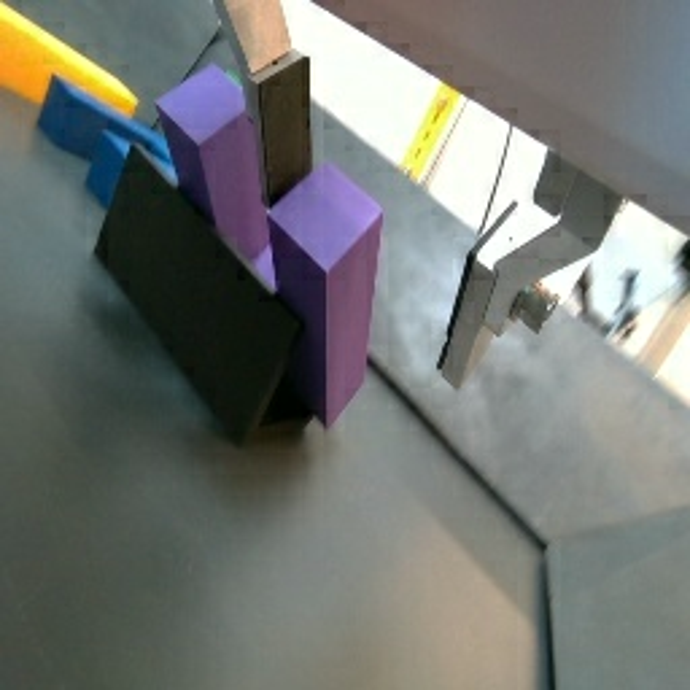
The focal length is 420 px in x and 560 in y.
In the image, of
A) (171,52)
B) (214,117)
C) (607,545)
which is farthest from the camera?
(171,52)

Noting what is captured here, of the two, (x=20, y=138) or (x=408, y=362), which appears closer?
(x=20, y=138)

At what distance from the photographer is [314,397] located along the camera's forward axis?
0.20m

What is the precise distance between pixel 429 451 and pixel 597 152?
290 millimetres

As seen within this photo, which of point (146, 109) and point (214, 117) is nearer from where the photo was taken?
point (214, 117)

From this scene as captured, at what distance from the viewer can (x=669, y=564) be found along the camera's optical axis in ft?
0.88

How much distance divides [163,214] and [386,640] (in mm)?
168

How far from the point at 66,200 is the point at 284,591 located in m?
0.21

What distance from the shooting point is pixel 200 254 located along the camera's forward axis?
0.19 metres

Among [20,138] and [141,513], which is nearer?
[141,513]

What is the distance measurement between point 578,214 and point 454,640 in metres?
0.14

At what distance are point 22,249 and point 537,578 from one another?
0.33m

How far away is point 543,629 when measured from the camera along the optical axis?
23.8 cm

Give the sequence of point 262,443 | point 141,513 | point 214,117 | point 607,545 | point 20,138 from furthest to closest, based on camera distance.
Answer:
point 607,545 → point 20,138 → point 262,443 → point 214,117 → point 141,513

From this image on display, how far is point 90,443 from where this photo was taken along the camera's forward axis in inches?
5.13

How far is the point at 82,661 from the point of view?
88mm

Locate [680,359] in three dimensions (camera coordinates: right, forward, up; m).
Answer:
(2.714, 3.299, -0.070)

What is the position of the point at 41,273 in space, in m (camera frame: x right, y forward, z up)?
(-0.125, 0.177, 0.024)

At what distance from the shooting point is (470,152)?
88.20 inches

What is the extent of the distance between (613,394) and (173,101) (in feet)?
1.38

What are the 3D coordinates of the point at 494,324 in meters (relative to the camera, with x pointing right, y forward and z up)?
(0.040, 0.106, 0.004)

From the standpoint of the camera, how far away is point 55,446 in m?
0.12

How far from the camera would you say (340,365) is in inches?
7.51
